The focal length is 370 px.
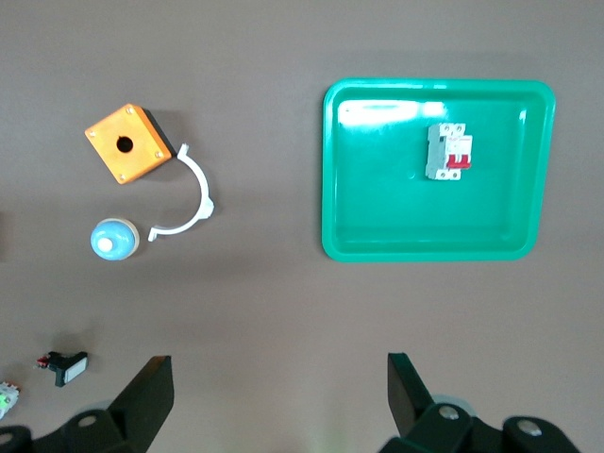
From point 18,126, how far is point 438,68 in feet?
1.990

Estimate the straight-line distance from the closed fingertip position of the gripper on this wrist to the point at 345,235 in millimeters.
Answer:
414

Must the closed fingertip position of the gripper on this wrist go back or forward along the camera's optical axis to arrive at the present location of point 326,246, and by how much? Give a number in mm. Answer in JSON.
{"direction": "forward", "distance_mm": 381}

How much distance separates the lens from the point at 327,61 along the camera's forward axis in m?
0.514

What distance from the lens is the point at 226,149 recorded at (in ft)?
1.754

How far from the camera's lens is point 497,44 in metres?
0.519

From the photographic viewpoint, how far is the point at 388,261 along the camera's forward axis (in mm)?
559

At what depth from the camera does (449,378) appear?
2.078 ft

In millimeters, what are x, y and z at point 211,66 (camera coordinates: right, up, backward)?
(-130, 226, -509)

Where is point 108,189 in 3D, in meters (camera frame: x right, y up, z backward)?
(-0.291, 0.058, -0.539)

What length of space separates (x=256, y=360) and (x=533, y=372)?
0.487m

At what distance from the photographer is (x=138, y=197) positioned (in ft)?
1.784

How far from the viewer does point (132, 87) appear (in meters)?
0.510

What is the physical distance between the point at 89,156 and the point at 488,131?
591mm

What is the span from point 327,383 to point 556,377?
16.11 inches

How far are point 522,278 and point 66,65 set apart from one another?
0.762 m

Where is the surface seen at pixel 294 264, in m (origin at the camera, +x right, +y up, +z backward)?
(-0.015, -0.058, -0.577)

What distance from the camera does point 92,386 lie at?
60.7 cm

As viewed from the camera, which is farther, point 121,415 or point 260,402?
point 260,402

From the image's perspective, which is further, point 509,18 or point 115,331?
point 115,331

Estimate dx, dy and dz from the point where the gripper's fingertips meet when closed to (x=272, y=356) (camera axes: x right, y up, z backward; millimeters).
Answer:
(-43, -155, -446)

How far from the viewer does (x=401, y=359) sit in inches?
5.50

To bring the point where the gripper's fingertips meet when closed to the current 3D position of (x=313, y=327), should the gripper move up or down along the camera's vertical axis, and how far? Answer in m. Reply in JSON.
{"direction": "down", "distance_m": 0.103}

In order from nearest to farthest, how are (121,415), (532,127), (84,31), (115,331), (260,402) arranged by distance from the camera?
(121,415)
(84,31)
(532,127)
(115,331)
(260,402)

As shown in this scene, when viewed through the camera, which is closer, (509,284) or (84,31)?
(84,31)

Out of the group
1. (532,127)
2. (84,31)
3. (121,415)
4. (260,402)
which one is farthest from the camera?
(260,402)

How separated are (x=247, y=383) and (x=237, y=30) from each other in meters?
0.550
